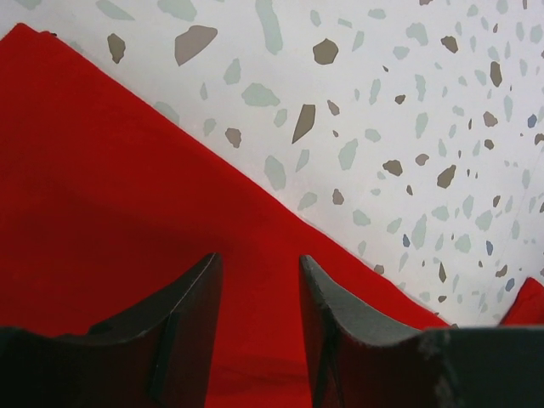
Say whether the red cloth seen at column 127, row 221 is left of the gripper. yep
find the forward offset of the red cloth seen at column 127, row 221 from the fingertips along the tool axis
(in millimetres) 17 millimetres
